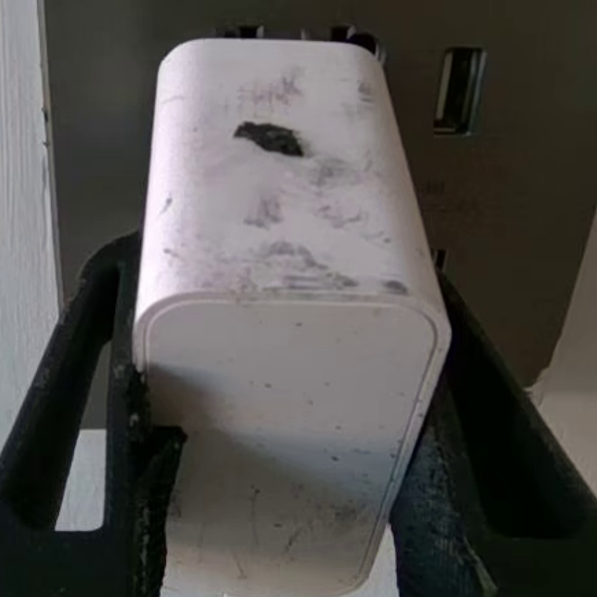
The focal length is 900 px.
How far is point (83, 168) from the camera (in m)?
0.136
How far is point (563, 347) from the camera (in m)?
0.167
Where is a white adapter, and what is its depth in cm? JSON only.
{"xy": [287, 323], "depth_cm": 8.7}
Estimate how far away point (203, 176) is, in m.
0.098
